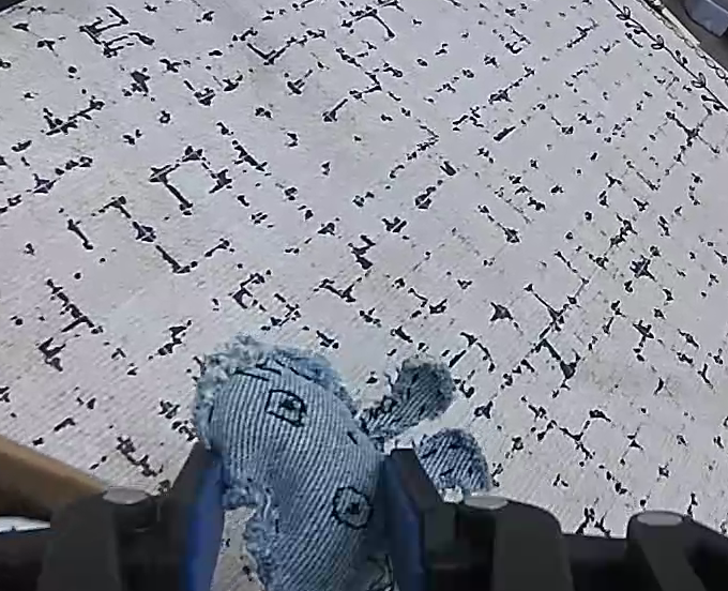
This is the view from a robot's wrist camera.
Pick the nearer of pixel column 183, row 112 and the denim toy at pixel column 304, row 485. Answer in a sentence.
The closer one is the denim toy at pixel column 304, row 485.
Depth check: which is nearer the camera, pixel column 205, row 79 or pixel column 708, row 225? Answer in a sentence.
It looks like pixel column 205, row 79 is nearer.
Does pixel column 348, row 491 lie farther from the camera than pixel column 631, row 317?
nope
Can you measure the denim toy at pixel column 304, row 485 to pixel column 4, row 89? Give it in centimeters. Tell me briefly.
23.3 centimetres
